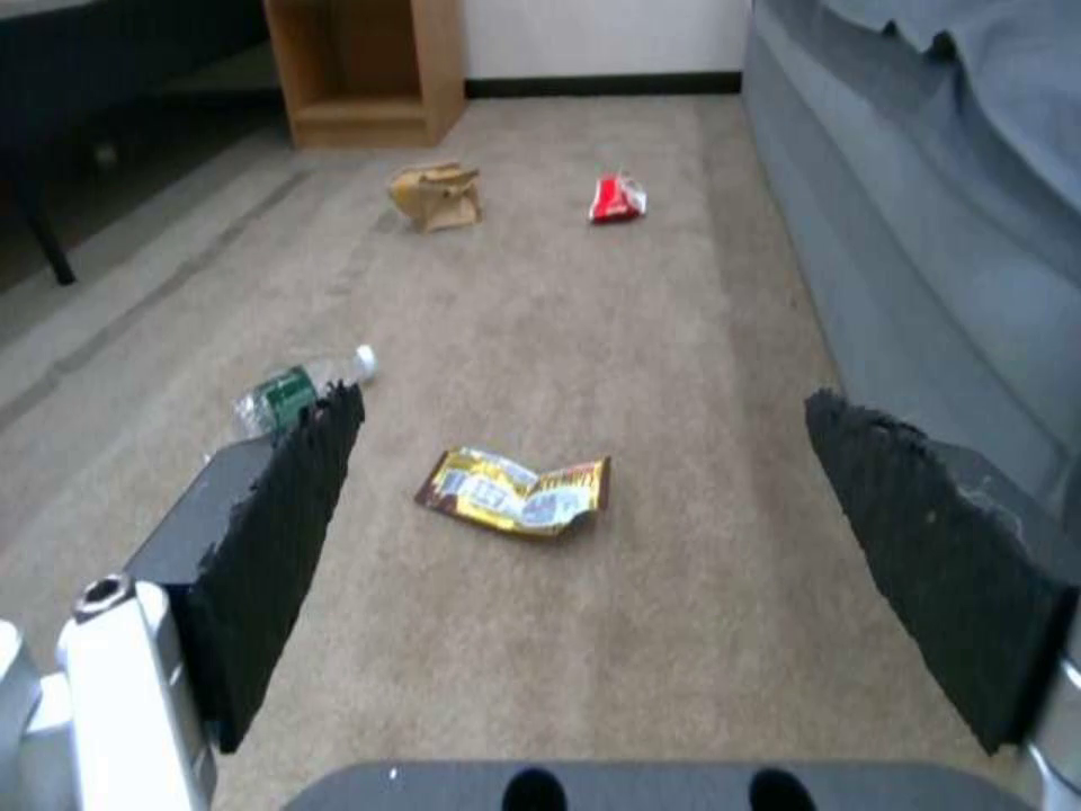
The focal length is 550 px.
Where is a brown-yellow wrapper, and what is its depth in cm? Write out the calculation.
Pixel: (516, 495)
Opposite edges: (509, 533), (514, 462)
Size in the image = √((514 - 509)² + (533 - 462)²) = 71 px
Physical size ≈ 7.3 cm
Distance from the camera = focal length · physical size / size in the image = 550 · 7.3 / 71 = 56.5 cm
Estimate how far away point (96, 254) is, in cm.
109.8
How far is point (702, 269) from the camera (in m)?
0.913
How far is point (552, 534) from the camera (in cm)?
55.3
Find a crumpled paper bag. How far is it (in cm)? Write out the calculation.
Pixel: (437, 195)
Opposite edges: (394, 204), (478, 191)
Size in the image = √((478 - 394)² + (204 - 191)²) = 85 px
Physical size ≈ 16.5 cm
Distance from the camera = focal length · physical size / size in the image = 550 · 16.5 / 85 = 106.8 cm
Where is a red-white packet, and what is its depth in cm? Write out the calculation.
Pixel: (617, 198)
Opposite edges: (593, 198), (646, 198)
Size in the image = 646 - 593 = 53 px
Physical size ≈ 10.5 cm
Distance from the camera = focal length · physical size / size in the image = 550 · 10.5 / 53 = 109.0 cm
